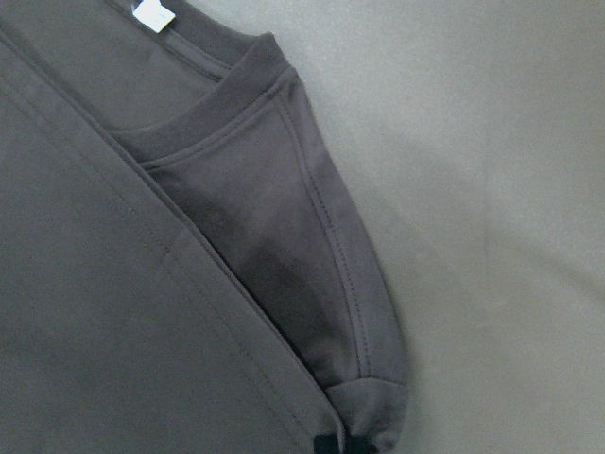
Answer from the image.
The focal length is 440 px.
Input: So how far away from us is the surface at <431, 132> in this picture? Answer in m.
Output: 0.182 m
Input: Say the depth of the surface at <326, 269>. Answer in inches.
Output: 7.5 in
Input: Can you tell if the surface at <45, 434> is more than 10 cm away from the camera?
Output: yes
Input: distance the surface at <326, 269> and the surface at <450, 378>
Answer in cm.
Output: 6.8 cm
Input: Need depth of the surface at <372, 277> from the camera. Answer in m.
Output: 0.185 m
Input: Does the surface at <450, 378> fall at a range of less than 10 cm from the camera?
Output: no
